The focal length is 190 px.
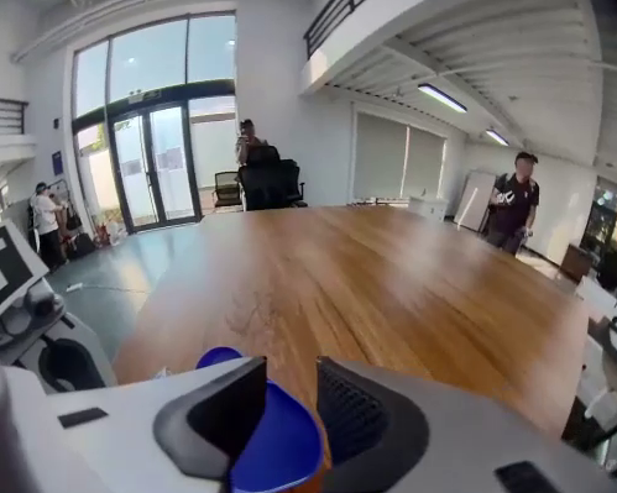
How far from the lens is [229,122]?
328.3 cm

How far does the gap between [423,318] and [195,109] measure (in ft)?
15.150

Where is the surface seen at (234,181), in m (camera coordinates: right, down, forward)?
(-1.484, -1.370, 3.564)

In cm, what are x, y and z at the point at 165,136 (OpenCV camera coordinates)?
(-283.2, -235.6, 292.0)

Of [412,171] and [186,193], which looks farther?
[412,171]

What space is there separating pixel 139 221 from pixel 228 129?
2878mm

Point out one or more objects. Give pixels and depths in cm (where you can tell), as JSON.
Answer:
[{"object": "tabletop", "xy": [383, 278], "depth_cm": 33.6}, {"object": "smooth lid", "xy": [272, 450]}]

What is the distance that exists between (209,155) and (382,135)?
3906 mm

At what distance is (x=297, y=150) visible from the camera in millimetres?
3590

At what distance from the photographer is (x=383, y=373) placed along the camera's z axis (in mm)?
74

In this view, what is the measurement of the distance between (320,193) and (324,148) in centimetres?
94.1

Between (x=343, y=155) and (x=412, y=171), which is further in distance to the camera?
(x=412, y=171)

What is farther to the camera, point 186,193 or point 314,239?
point 186,193

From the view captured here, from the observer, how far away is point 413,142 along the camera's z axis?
14.244 feet

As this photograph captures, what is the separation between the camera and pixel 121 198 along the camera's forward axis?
9.572 ft

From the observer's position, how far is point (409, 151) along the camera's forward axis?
14.456ft

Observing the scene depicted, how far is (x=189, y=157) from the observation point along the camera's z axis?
10.659 feet

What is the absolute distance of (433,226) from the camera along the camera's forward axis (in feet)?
2.281
